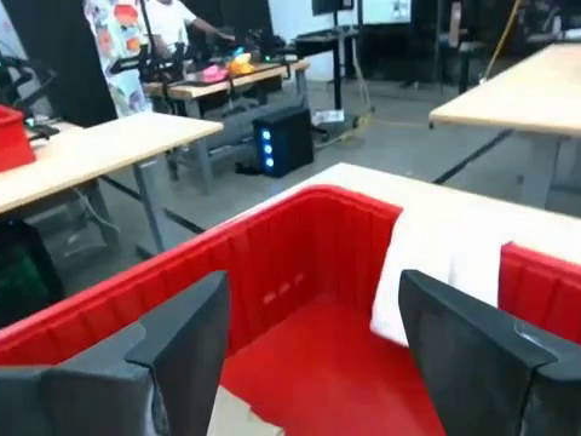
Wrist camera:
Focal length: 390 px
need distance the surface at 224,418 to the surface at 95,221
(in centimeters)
approx 233 cm
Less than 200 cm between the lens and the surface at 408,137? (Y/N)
N.
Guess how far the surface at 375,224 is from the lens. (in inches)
I'd estimate 21 in.
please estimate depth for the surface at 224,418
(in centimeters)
It's about 40 cm away.
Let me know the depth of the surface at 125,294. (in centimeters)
About 42 cm from the camera.
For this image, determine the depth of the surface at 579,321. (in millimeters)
Looks like 385 mm.
